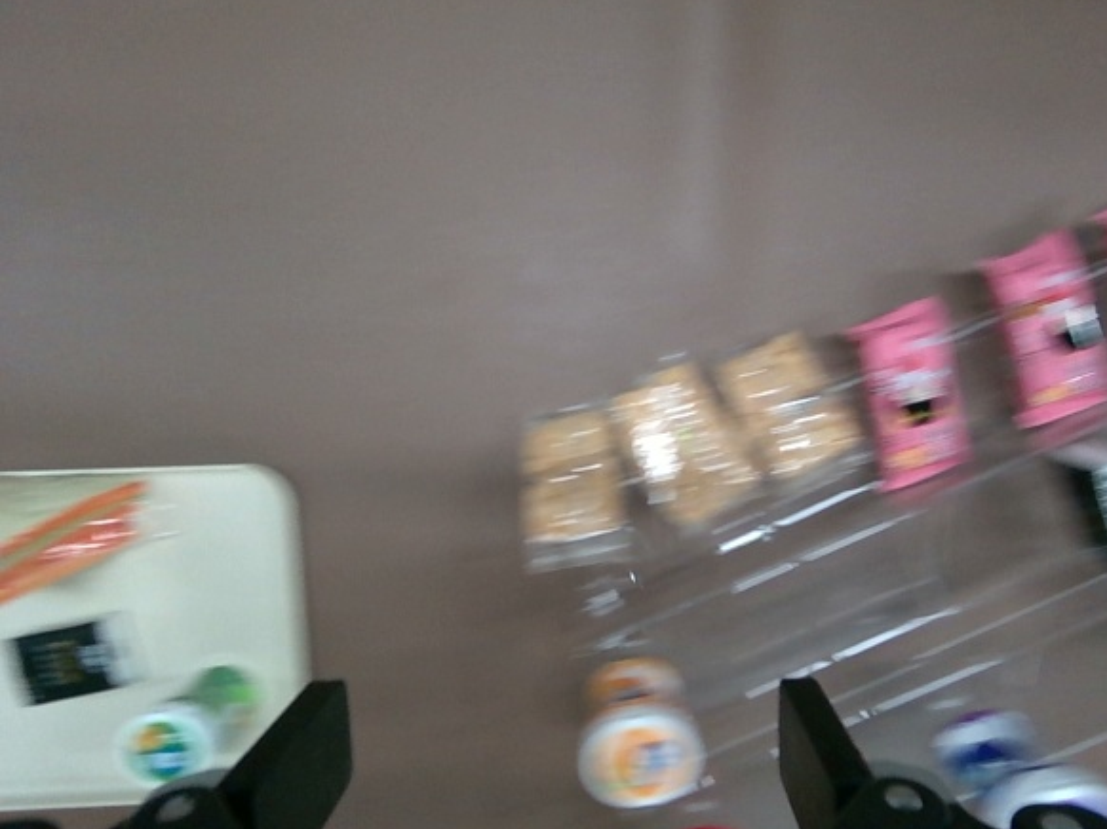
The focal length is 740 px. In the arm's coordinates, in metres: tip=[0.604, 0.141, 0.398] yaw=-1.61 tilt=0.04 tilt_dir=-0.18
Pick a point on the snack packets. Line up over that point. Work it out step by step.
Snack packets: at (666, 443)
Where the gripper would land: (603, 461)
Error right in the picture ≈ 0.046 m
Error up in the picture ≈ 0.011 m
Picture right, in the arm's axes = (cos(yaw), sin(yaw)) = (cos(-1.61), sin(-1.61)) = (-0.039, -0.999)
Picture up, in the arm's axes = (-sin(yaw), cos(yaw)) = (0.999, -0.039)
Move = error right × picture right + error up × picture up = 0.046 × (-0.039, -0.999) + 0.011 × (0.999, -0.039) = (0.009, -0.046) m
Target = tip + move = (0.604, 0.141) + (0.009, -0.046) = (0.613, 0.095) m
Distance to move = √(0.009² + (-0.046)²) = 0.047 m
Already lined up (within 0.02 m)? 0.047 ≥ 0.02, so no
